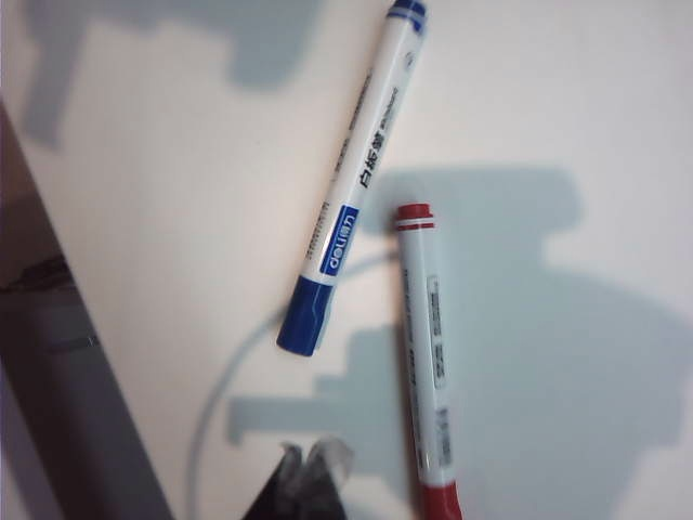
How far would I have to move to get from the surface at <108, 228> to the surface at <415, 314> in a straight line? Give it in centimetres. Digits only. 13.9
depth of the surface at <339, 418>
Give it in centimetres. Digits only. 21.5
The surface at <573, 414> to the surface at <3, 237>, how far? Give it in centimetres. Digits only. 26.1
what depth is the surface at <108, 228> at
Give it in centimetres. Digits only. 21.9
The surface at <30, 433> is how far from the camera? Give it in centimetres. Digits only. 23.4
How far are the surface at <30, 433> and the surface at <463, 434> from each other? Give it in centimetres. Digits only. 20.1
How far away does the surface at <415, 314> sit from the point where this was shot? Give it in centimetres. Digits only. 19.4
